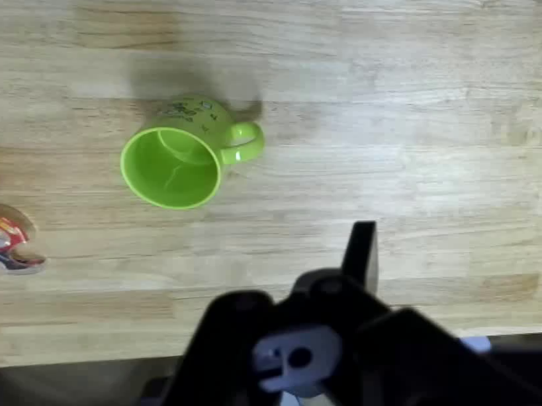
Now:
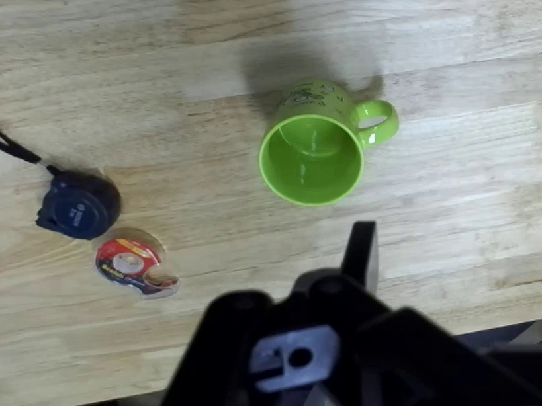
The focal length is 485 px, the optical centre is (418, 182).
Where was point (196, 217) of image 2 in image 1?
[70, 203]
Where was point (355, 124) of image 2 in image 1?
[223, 141]
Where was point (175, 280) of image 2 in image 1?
[42, 260]
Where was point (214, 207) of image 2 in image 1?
[90, 196]
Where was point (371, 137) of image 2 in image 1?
[237, 155]
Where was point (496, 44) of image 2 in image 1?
[367, 91]
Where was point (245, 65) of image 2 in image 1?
[132, 72]
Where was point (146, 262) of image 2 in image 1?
[13, 238]
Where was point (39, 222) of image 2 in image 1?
out of view
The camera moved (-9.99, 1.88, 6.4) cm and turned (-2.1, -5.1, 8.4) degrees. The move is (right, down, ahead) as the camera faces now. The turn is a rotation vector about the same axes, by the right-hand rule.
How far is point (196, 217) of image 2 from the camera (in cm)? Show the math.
In image 1: (70, 203)
Lens distortion: small
With the camera's turn undone = (70, 203) rotated by (2.1, 5.1, -8.4) degrees = (137, 229)
Disparity in x = 137 - 196 = -59 px
Pixels from centre = 137 - 418 = -281 px
Depth = (focal length × move right - pixels from centre × move ahead) / disparity = (485 × (-9.99) - (-281) × 6.4) / (-59) = (-4845.15 - (-1798.4)) / (-59) = -3046.75 / (-59) = 51.6 cm
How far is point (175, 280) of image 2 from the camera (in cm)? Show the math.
In image 1: (42, 260)
Lens distortion: small
With the camera's turn undone = (42, 260) rotated by (2.1, 5.1, -8.4) degrees = (122, 285)
Disparity in x = 122 - 175 = -53 px
Pixels from centre = 122 - 418 = -296 px
Depth = (focal length × move right - pixels from centre × move ahead) / disparity = (485 × (-9.99) - (-296) × 6.4) / (-53) = (-4845.15 - (-1894.4)) / (-53) = -2950.75 / (-53) = 55.7 cm
